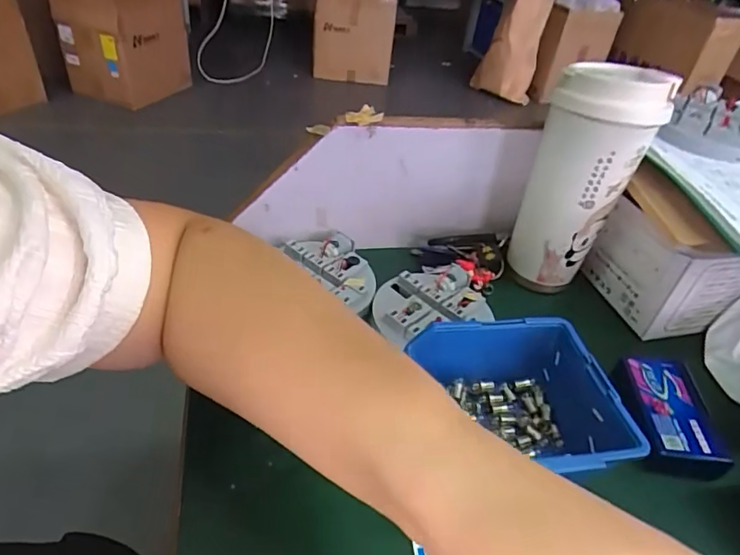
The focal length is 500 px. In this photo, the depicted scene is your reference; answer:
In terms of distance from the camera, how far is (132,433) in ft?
4.027

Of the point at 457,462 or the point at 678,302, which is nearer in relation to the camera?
the point at 457,462

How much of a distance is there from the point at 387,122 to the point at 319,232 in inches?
4.92

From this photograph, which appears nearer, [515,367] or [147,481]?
[515,367]

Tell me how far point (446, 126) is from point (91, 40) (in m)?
2.165

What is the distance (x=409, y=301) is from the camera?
0.433m

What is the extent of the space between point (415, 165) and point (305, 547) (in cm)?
31.7

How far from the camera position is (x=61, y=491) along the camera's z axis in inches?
46.56

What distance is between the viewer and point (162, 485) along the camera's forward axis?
122.6 cm

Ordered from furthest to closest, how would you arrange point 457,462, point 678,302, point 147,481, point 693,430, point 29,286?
point 147,481, point 678,302, point 693,430, point 29,286, point 457,462

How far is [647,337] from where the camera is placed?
45.5 cm

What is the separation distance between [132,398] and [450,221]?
1027mm

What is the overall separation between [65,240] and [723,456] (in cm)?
42.3

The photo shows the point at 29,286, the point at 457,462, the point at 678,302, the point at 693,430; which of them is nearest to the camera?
the point at 457,462

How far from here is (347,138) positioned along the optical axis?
0.416m

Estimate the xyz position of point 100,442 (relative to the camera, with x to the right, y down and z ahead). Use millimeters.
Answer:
(-658, 403, 1217)

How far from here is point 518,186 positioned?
0.490 m

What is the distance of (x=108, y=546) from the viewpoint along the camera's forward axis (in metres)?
0.452

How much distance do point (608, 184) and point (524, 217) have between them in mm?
90

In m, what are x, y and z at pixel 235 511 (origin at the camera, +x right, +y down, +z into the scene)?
(-0.082, 0.143, 0.306)

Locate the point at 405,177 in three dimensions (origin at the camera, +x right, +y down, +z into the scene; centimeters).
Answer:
(3.2, -9.3, 46.5)

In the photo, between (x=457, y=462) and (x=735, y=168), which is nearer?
(x=457, y=462)

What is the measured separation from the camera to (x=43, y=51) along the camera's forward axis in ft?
6.775
